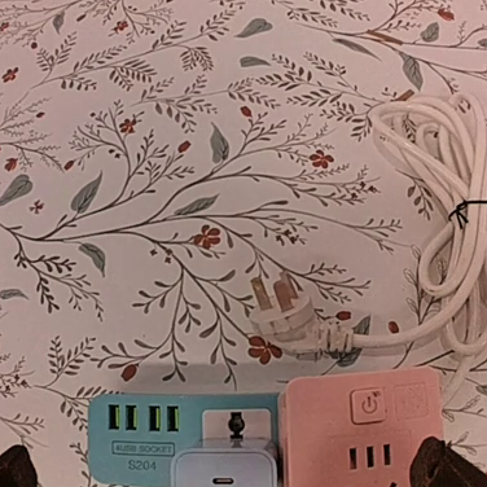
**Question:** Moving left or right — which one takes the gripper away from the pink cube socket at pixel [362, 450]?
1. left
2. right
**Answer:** 1

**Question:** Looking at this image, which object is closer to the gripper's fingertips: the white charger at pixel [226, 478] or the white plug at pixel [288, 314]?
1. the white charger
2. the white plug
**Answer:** 1

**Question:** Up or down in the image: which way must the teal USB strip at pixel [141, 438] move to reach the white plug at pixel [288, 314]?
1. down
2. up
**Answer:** 2

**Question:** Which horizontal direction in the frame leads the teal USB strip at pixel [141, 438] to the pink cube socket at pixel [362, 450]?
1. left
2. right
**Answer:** 2

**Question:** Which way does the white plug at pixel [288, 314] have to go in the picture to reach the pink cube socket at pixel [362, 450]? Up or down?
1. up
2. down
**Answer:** 2

